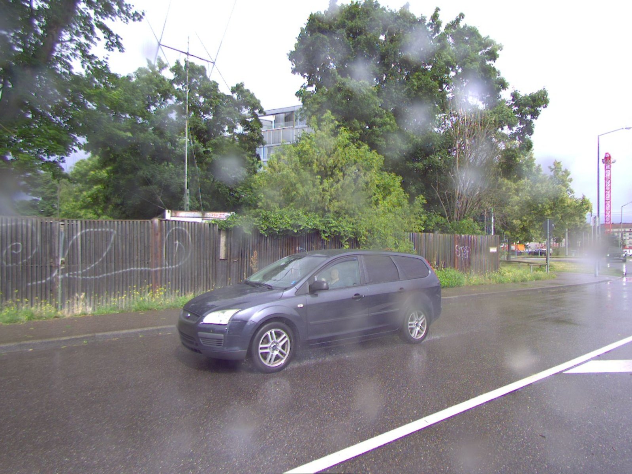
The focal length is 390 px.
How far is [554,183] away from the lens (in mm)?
31844

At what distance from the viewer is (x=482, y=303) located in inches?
685

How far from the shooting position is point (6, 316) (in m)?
7.41

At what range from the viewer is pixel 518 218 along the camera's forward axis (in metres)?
35.2

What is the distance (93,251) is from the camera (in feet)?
28.6

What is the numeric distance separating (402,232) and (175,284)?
7.84 m

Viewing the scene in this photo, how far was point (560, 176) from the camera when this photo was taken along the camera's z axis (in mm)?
32744

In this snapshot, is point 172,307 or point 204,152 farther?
point 204,152

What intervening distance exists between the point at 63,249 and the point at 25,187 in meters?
12.9

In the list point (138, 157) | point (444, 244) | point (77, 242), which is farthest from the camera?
point (138, 157)

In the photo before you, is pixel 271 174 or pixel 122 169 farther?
pixel 122 169

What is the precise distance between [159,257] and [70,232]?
193 cm

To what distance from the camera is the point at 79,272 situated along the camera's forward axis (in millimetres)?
8518

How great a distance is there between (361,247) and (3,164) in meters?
14.0

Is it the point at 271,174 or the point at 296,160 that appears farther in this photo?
the point at 271,174

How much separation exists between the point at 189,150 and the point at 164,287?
63.9 feet

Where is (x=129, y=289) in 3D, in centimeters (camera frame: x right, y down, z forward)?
(-433, 117, 907)

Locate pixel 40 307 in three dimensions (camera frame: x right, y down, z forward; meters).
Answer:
(-5.55, 1.36, 7.89)

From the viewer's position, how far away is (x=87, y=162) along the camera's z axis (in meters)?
40.0

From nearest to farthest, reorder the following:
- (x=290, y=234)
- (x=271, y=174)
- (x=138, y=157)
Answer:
(x=290, y=234) → (x=271, y=174) → (x=138, y=157)

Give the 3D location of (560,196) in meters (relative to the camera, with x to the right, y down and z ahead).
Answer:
(20.63, -3.27, 32.63)

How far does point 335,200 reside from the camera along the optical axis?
1461 cm

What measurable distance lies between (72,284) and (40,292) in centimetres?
58
